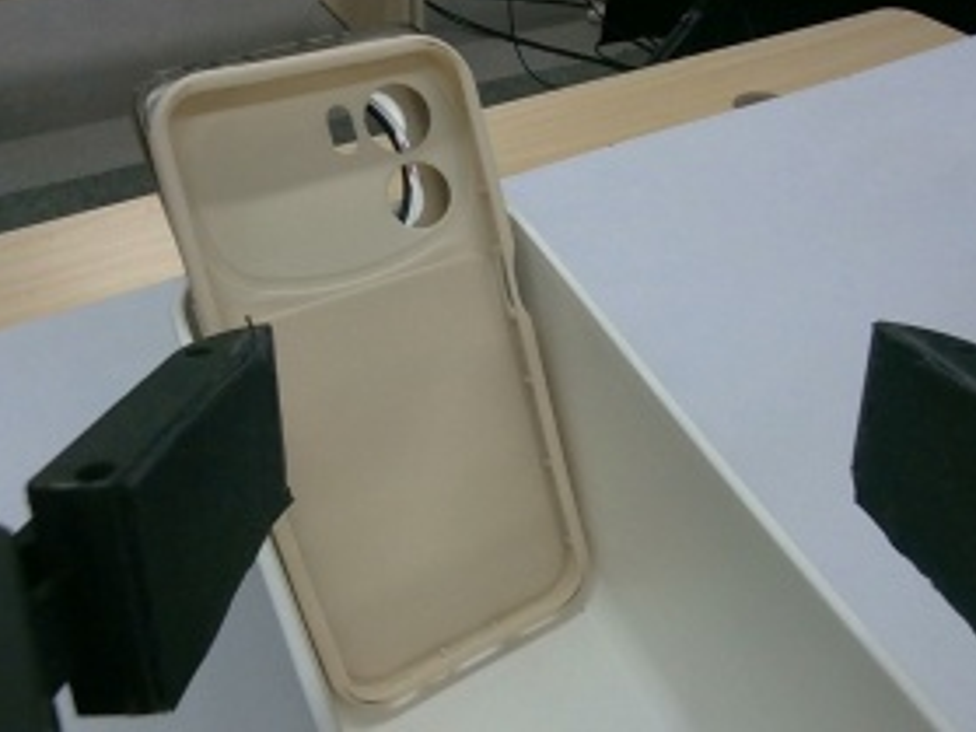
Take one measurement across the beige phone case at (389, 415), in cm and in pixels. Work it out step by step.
Physical size ≈ 17.3 cm
Endpoints: (294, 55), (458, 671)
Size in pixels = sqrt((458 - 294)^2 + (671 - 55)^2) = 637 px
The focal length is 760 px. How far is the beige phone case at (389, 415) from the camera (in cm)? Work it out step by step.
Distance from the camera = focal length * physical size / size in pixels = 760 * 17.3 / 637 = 20.6 cm
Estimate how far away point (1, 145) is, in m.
1.620
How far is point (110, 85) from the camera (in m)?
1.790
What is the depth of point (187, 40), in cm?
195.0
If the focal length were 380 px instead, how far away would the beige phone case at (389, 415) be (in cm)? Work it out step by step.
Distance from the camera = focal length * physical size / size in pixels = 380 * 17.3 / 637 = 10.3 cm
